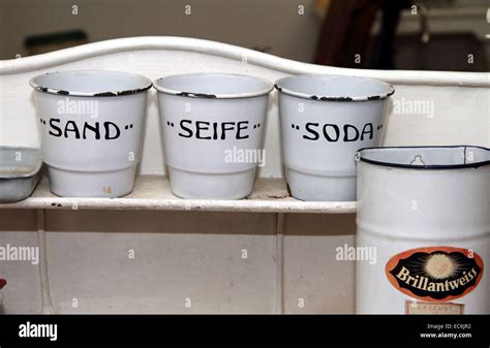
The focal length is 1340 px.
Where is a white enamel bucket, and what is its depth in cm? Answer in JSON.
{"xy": [328, 131], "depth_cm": 116.4}
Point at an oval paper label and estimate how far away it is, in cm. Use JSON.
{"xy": [435, 273], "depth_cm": 114.6}
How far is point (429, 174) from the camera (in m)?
1.126
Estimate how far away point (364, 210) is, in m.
1.168
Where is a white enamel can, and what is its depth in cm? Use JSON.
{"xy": [91, 130], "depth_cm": 115.7}
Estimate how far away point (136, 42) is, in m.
1.243
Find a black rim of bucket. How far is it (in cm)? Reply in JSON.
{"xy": [90, 93], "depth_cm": 114.4}
